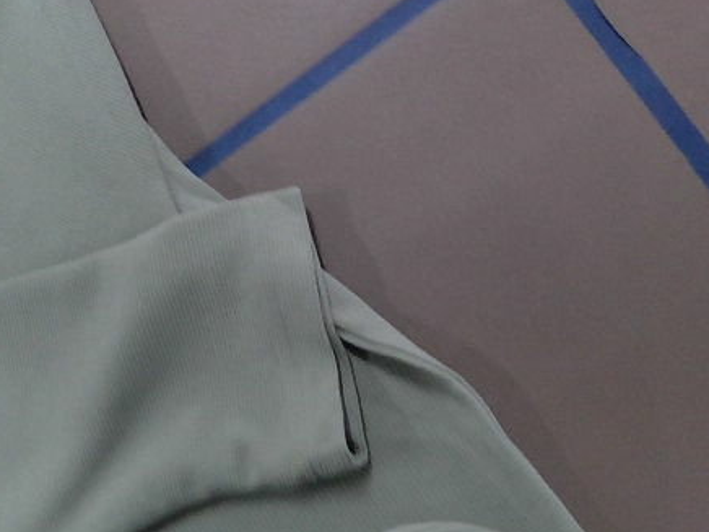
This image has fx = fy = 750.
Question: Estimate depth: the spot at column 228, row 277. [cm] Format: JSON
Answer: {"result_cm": 31.0}

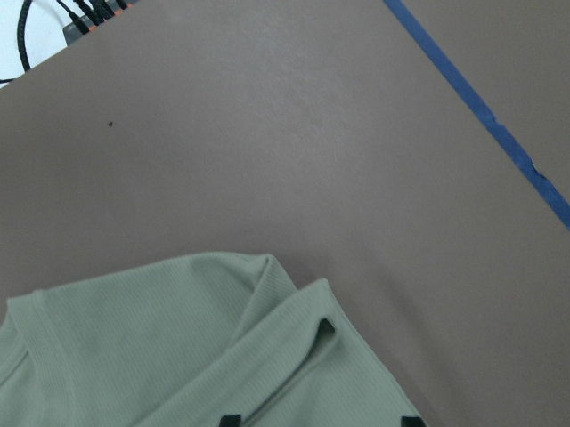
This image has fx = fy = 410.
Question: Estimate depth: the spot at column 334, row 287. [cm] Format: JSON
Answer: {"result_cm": 25.5}

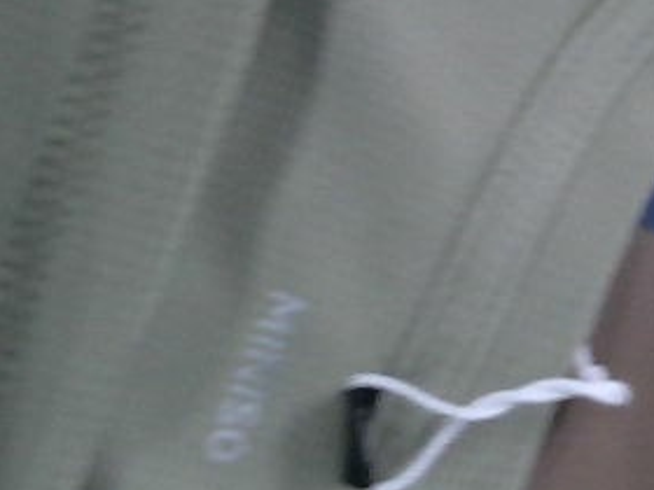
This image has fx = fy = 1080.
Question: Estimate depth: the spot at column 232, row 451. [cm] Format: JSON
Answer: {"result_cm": 15.8}

